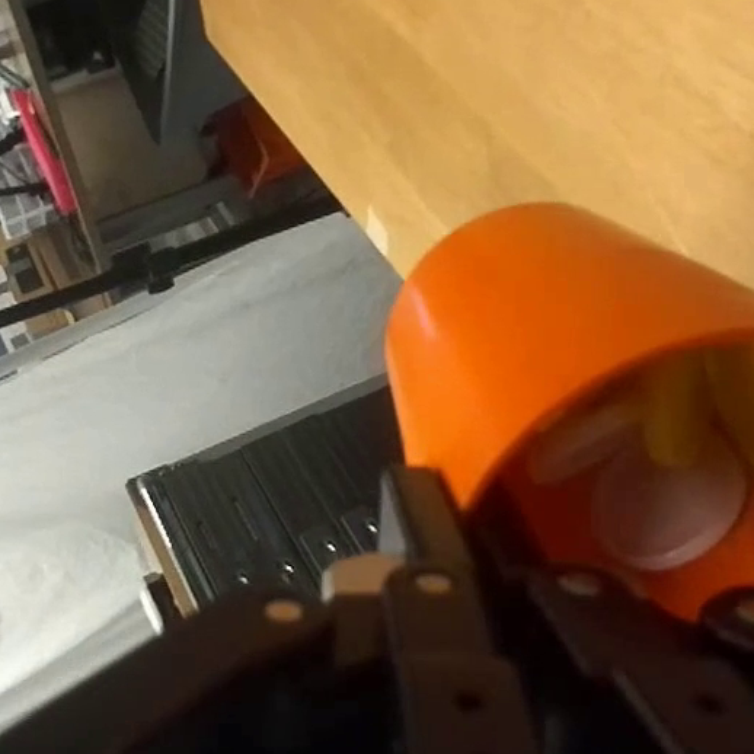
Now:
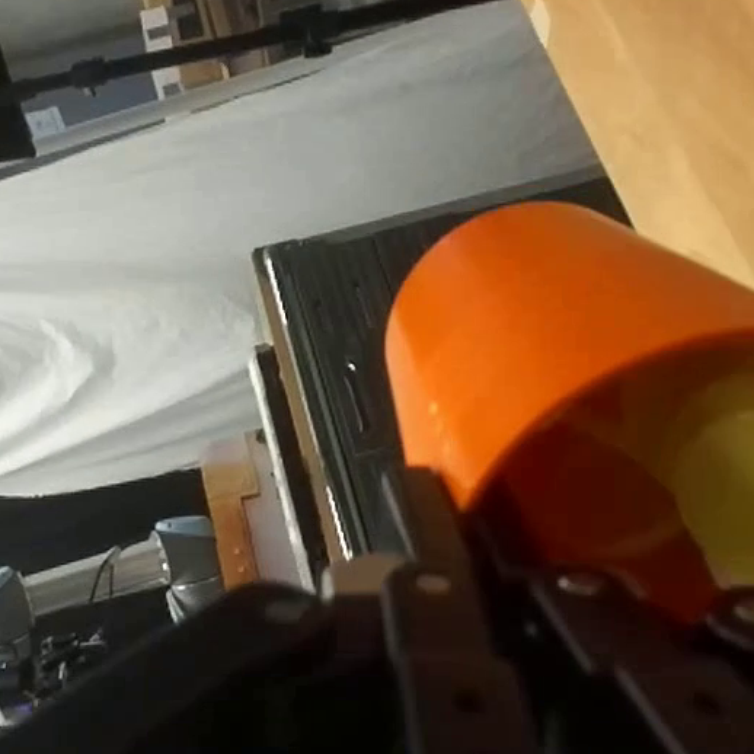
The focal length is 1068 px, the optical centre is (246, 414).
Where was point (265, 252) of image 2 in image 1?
[139, 481]
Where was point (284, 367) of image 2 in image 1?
[177, 592]
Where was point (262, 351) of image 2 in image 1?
[152, 580]
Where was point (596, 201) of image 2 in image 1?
hidden
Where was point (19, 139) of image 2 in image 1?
out of view
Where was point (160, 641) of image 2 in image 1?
on the gripper
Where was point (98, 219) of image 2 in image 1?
out of view
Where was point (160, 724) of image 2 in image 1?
on the gripper
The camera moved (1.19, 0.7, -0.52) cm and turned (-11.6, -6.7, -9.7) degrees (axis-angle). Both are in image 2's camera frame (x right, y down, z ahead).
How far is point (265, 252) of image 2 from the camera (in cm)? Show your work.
In image 1: (139, 481)
Lens distortion: small
Corrected for the turn = (139, 481) rotated by (11.6, 6.7, 9.7) degrees = (272, 256)
Parallax in x = 272 - 265 = 7 px, too small to triangulate
Estimated depth ≈ 187.3 cm
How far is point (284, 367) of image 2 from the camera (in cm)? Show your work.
In image 1: (177, 592)
Lens distortion: small
Corrected for the turn = (177, 592) rotated by (11.6, 6.7, 9.7) degrees = (292, 371)
Parallax in x = 292 - 284 = 8 px, too small to triangulate
Estimated depth ≈ 178.4 cm
